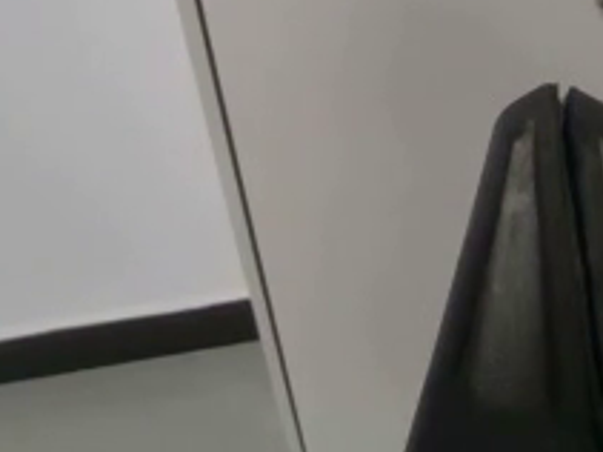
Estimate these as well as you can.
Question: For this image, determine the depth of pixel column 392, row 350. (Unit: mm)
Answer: 656 millimeters

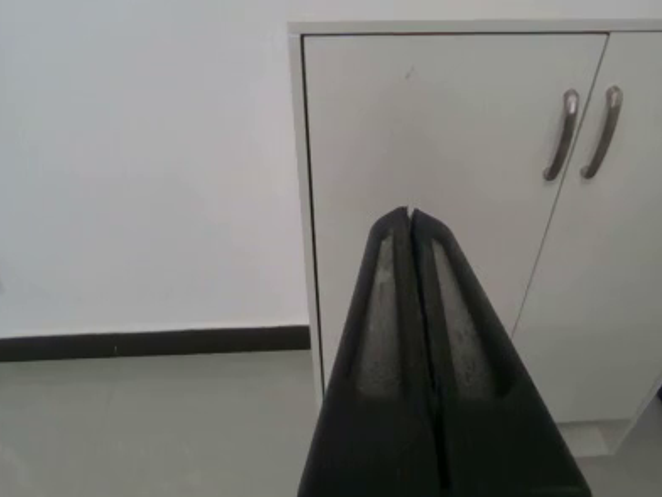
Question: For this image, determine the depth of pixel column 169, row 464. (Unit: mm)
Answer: 863 millimeters

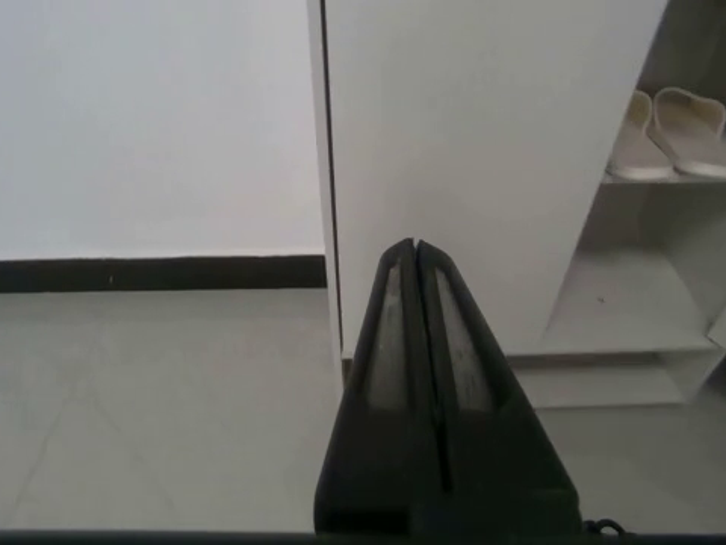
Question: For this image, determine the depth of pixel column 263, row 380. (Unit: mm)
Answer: 667 millimeters

